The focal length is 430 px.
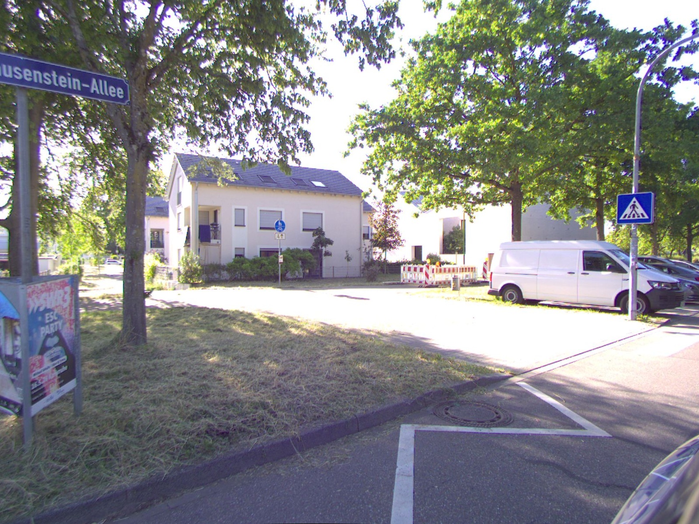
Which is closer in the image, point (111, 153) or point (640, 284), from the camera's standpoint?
point (640, 284)

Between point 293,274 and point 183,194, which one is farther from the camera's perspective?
point 183,194

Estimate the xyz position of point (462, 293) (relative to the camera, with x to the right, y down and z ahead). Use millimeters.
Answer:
(4200, 1129, 16678)

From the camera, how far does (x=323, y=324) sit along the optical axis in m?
8.81

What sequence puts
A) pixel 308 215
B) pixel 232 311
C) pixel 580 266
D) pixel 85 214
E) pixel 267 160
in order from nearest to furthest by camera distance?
1. pixel 267 160
2. pixel 232 311
3. pixel 580 266
4. pixel 308 215
5. pixel 85 214

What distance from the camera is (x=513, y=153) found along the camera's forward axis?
1437cm

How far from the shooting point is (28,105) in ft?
9.30

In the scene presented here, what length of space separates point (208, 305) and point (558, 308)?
9951mm

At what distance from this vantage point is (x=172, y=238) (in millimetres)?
36627

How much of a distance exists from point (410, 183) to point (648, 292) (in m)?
15.3

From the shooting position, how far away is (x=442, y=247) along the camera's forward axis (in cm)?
5484

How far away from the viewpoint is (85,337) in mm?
6525

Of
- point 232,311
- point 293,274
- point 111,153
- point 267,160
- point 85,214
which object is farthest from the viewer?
point 85,214

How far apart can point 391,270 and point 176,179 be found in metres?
21.2

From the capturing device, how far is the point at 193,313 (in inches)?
399

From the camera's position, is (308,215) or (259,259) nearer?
(259,259)

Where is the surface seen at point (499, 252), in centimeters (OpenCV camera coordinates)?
(513, -32, 1541)

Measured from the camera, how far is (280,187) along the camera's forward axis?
109 ft

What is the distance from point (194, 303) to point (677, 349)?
11.5 meters

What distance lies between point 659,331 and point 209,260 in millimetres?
27055

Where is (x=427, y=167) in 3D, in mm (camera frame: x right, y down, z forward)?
(3469, -4110, 19726)

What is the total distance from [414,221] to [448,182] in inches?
1512

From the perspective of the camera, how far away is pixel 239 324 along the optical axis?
8.70 meters
